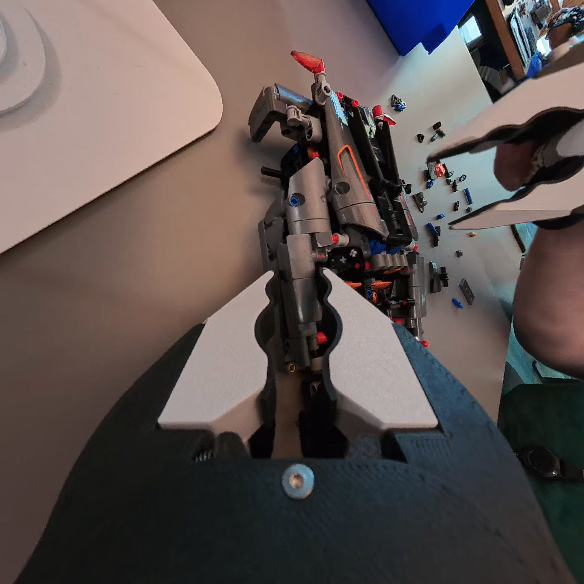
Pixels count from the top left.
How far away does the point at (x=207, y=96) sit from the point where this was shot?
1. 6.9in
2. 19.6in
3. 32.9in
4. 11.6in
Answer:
1
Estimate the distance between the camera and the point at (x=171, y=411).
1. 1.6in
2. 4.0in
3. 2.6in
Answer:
3
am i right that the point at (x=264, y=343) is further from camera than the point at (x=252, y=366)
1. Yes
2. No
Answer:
1
